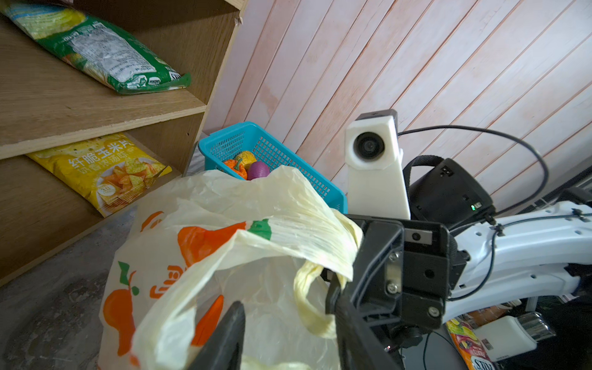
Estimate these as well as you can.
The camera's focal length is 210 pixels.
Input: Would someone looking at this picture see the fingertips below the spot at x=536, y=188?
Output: yes
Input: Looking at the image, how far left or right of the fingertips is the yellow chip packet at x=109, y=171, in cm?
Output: left: 27.3
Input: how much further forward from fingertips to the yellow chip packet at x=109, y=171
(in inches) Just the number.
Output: 9.4
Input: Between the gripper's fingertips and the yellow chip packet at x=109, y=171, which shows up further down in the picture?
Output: the gripper's fingertips
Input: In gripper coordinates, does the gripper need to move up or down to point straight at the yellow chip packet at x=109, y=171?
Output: down
